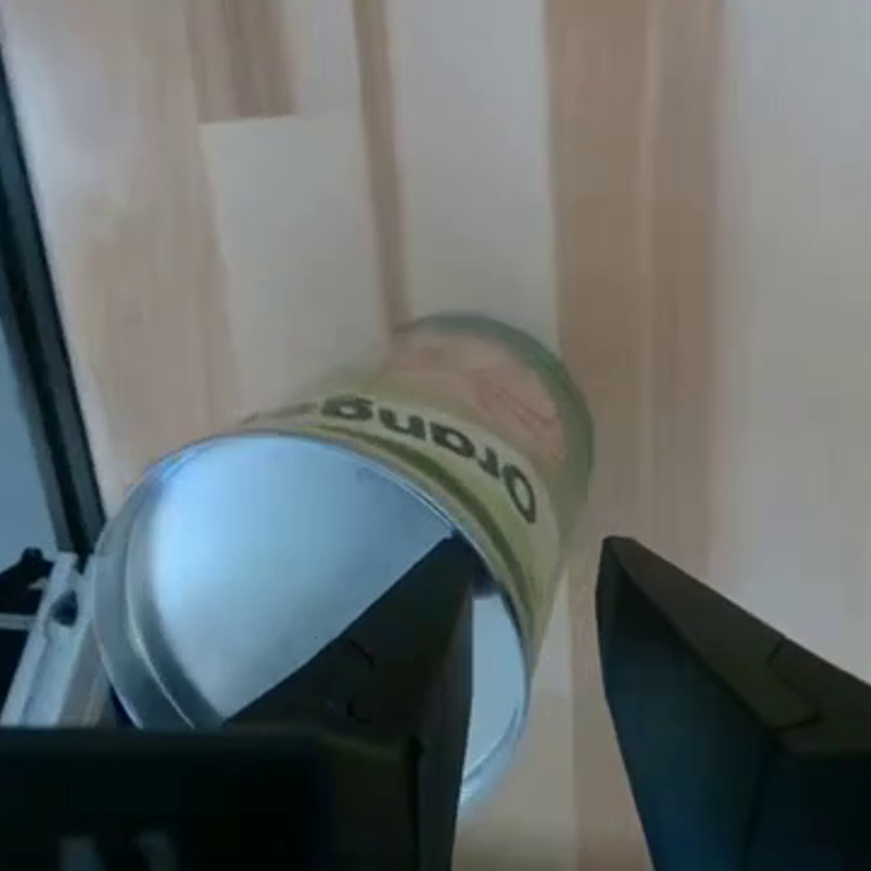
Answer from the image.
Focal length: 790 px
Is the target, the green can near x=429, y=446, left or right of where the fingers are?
left
